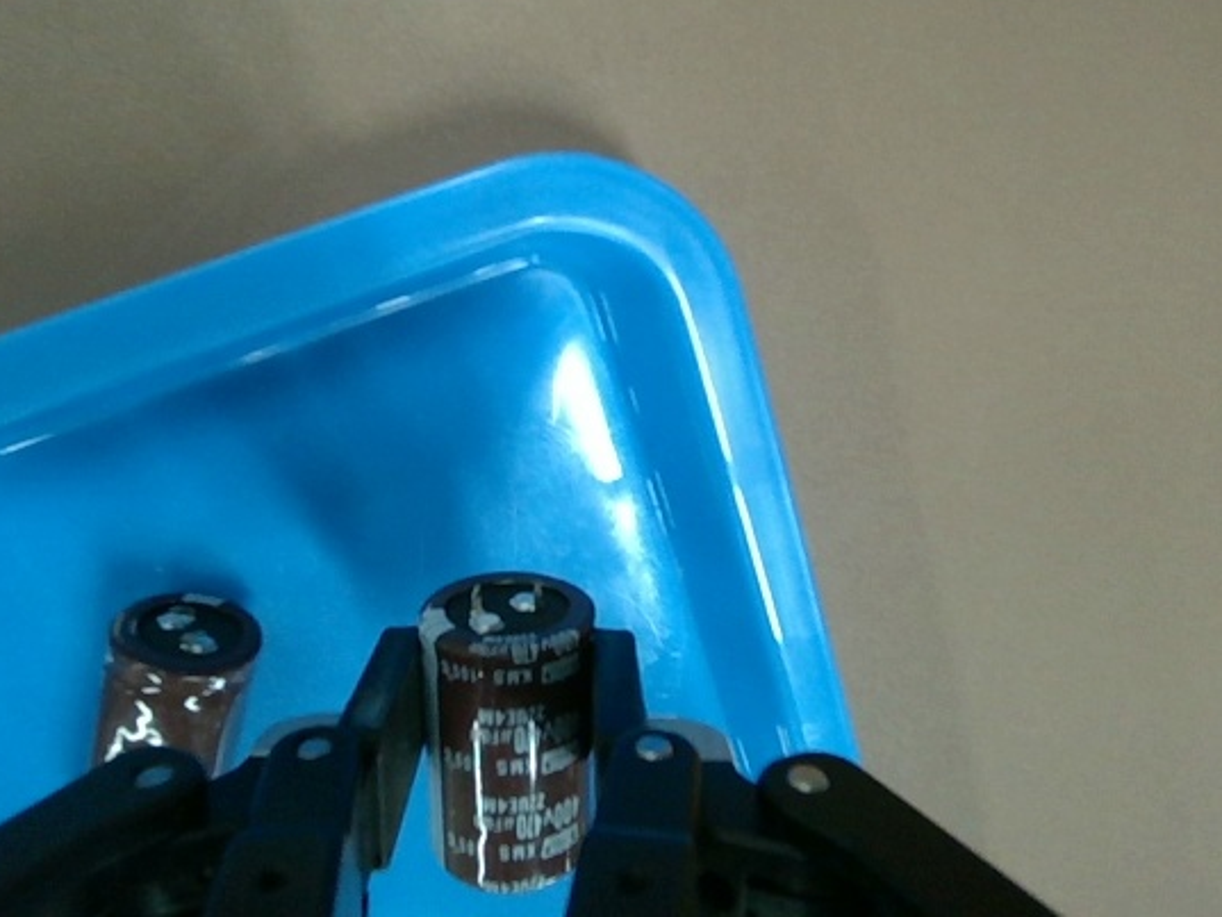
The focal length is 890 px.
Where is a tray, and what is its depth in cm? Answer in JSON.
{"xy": [494, 369], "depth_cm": 18.9}
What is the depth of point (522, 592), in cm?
15.3
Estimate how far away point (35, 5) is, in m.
0.159
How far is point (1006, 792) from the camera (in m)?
0.256
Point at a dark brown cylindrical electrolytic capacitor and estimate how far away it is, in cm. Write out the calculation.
Position in the image: (180, 649)
Edge pixels: (106, 673), (242, 692)
Size in pixels = √((242 - 106)² + (692 - 673)²) = 137 px
Real size ≈ 2.5 cm
Distance = focal length × real size / size in pixels = 890 × 2.5 / 137 = 16.2 cm
